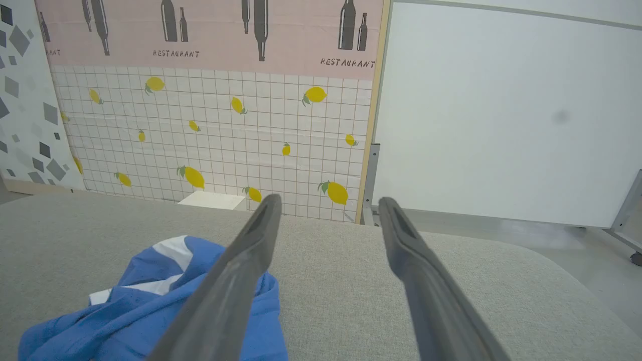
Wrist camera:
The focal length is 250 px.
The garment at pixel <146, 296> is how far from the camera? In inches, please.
7.6 inches
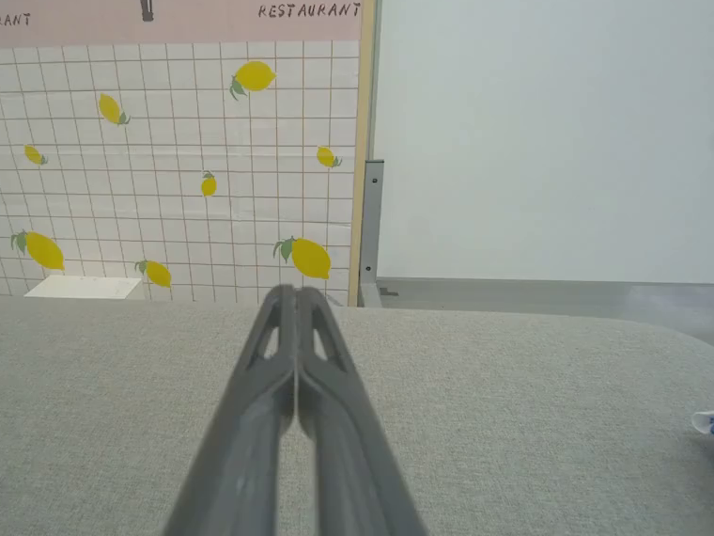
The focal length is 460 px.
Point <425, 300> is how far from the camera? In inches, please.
46.4 inches
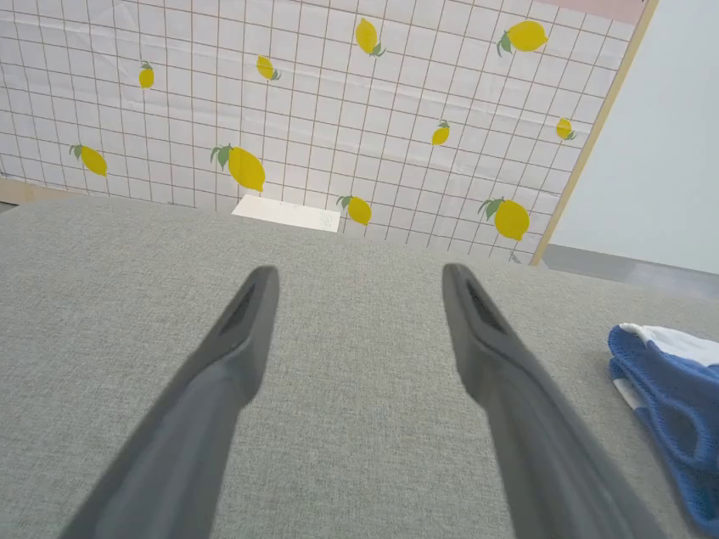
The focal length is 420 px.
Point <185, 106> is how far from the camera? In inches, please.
31.5 inches
